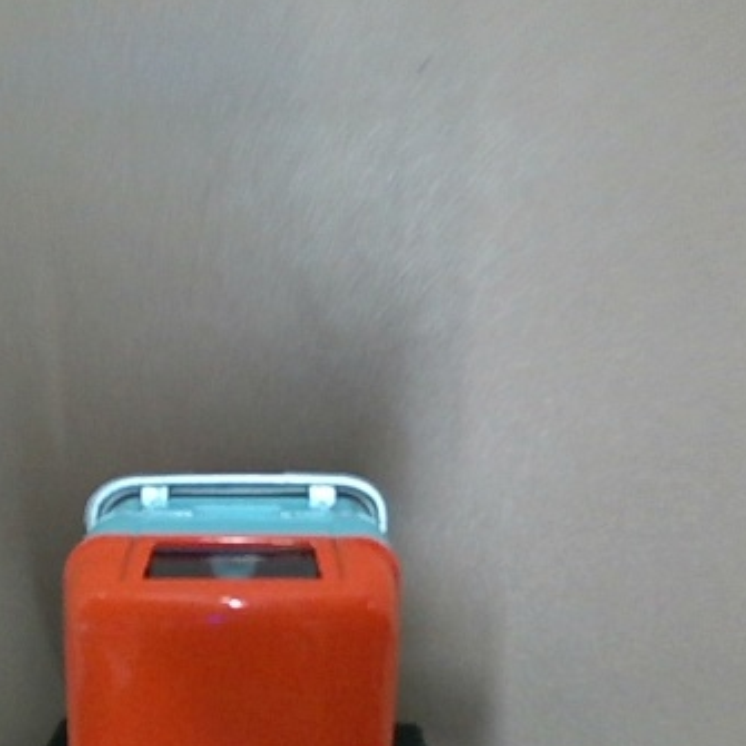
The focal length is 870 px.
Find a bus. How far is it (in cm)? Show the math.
Position in the image: (232, 597)
Opposite edges: (67, 731), (393, 731)
Size in pixels = 393 − 67 = 326 px
Actual size ≈ 4.3 cm
Distance from the camera = focal length × actual size ÷ size in pixels = 870 × 4.3 ÷ 326 = 11.5 cm
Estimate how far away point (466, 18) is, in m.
0.157
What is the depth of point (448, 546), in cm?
16.9
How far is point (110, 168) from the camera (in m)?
0.157
